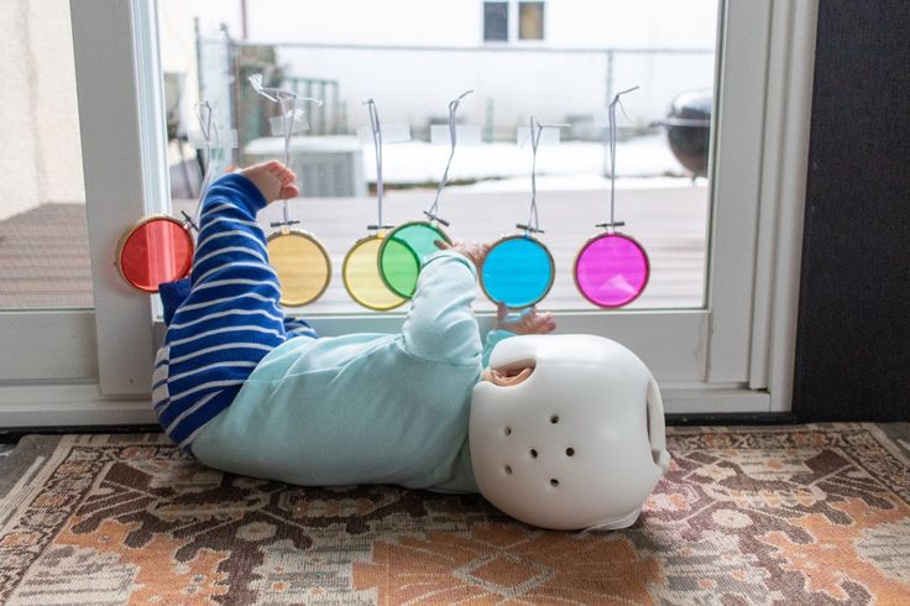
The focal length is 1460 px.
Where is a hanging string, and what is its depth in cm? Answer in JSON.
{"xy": [287, 124], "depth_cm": 150.7}
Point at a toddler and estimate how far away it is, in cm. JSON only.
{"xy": [312, 380], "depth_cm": 134.4}
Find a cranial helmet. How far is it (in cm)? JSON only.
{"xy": [568, 432], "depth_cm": 124.1}
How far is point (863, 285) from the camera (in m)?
1.504
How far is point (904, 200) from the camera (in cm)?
148.7
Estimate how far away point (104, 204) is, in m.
1.466
